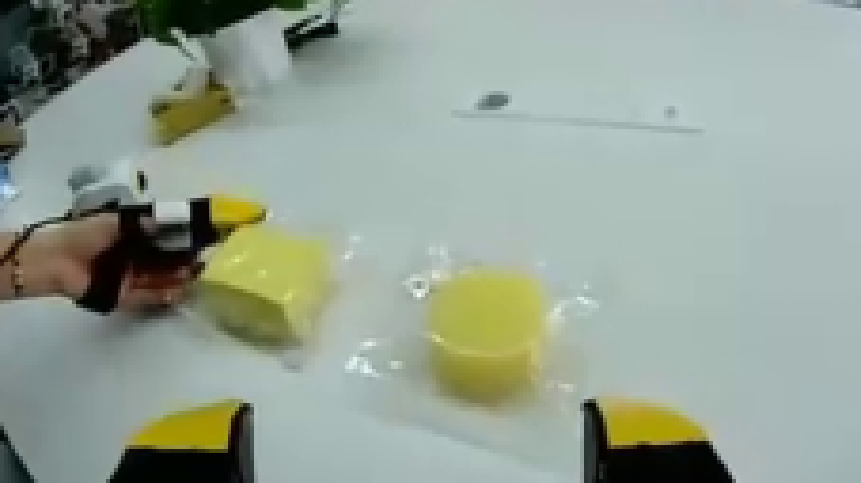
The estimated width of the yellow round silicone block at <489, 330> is 2.8 in.
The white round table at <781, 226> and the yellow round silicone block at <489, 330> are 10.5 in apart.
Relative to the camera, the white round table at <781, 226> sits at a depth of 12.5 in.
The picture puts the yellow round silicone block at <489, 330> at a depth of 10.9 in.
